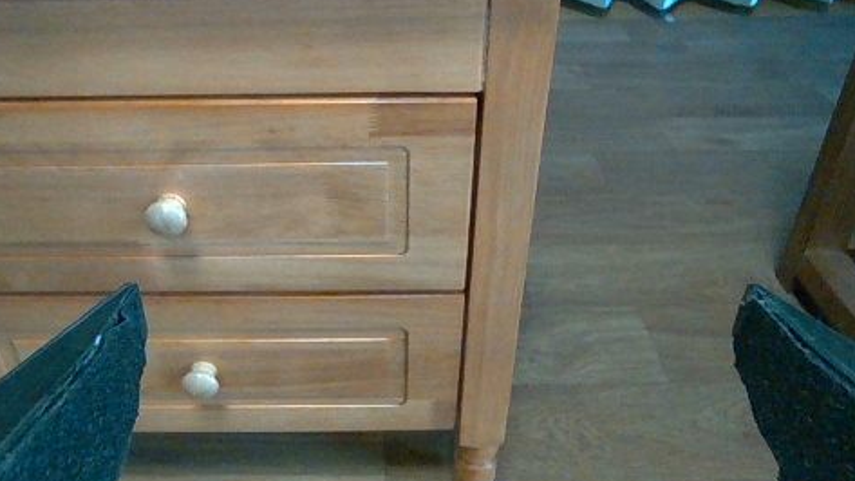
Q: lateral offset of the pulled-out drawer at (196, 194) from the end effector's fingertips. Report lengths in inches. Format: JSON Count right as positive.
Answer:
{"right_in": -4.5}
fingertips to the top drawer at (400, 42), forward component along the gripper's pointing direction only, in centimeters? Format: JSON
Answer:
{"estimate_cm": 28.4}
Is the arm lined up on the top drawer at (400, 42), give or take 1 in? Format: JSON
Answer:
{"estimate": false}
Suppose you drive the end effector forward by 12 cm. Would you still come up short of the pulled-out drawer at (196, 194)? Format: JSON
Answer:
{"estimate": true}
